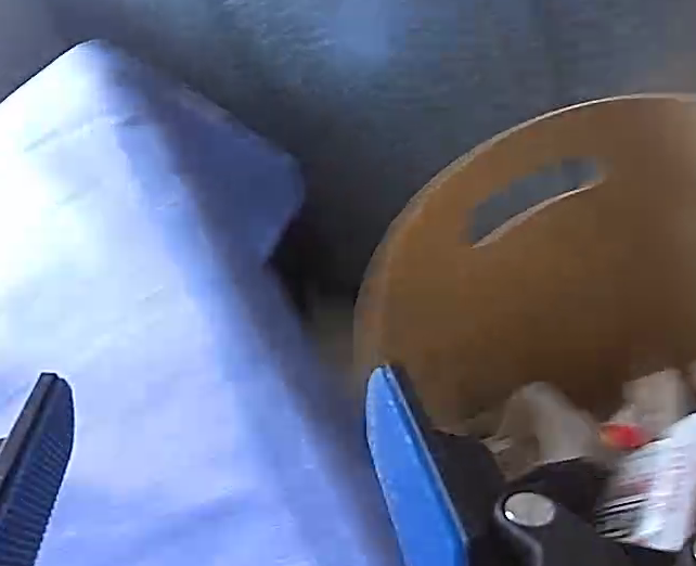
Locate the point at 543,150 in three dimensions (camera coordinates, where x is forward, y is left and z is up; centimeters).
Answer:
(31.1, -9.7, 6.2)

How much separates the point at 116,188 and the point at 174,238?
0.060 meters

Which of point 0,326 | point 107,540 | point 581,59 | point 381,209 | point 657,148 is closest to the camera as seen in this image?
point 107,540

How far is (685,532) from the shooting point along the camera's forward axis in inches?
9.36

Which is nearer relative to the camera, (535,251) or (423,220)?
(423,220)

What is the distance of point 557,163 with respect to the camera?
316mm

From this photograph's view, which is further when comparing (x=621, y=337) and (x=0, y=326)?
(x=621, y=337)

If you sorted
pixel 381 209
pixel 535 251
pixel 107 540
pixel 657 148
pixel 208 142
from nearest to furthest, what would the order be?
1. pixel 107 540
2. pixel 657 148
3. pixel 535 251
4. pixel 208 142
5. pixel 381 209

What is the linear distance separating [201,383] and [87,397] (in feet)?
0.154

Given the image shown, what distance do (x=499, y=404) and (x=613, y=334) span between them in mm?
82

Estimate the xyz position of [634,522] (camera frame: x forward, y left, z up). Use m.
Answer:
(0.254, -0.125, -0.102)

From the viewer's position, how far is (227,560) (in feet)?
0.573

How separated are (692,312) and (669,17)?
0.208 metres

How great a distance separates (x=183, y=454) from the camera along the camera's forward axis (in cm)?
19.8

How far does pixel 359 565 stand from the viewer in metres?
0.164

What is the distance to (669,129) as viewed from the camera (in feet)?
0.945

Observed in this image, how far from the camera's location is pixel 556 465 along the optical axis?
28.4cm

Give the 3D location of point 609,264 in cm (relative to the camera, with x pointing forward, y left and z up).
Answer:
(33.9, -14.1, 0.8)

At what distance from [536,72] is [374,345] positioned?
1.151 ft

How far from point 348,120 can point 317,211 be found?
214 millimetres

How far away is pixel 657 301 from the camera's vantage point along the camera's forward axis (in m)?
0.342

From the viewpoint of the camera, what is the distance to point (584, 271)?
0.341 m

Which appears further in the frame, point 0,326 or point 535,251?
point 535,251
